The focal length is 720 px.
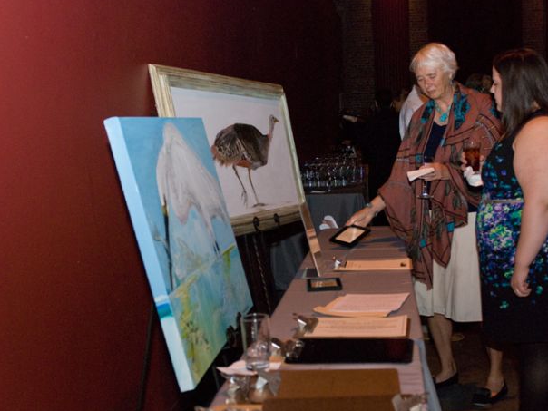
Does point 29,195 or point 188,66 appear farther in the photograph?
point 188,66

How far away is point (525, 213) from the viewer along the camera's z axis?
243 cm

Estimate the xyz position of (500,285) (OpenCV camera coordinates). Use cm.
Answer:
(85, 30, 268)

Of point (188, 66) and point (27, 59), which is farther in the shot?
point (188, 66)

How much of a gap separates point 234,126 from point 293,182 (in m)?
0.49

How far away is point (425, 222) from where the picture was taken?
11.0 feet

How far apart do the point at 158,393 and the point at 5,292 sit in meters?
1.33

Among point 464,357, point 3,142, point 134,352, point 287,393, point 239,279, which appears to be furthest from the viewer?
point 464,357

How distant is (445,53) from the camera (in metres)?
3.16

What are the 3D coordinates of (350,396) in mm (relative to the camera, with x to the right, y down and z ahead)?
(159, 397, 1487)

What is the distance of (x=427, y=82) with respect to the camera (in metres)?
3.21

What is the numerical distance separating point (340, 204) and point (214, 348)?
11.8 feet

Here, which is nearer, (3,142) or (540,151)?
(3,142)

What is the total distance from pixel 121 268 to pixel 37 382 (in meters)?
0.74

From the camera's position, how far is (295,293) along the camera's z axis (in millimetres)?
2508

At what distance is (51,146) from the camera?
214 centimetres

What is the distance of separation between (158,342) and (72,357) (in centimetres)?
80

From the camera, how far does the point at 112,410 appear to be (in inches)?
100

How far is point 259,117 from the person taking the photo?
341 centimetres

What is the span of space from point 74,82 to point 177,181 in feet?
2.17

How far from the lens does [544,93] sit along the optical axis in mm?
2480

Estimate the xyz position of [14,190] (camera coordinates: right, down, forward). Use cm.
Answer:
(-68, -4, 191)

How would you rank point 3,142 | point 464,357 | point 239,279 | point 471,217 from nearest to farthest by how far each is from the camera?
point 3,142
point 239,279
point 471,217
point 464,357
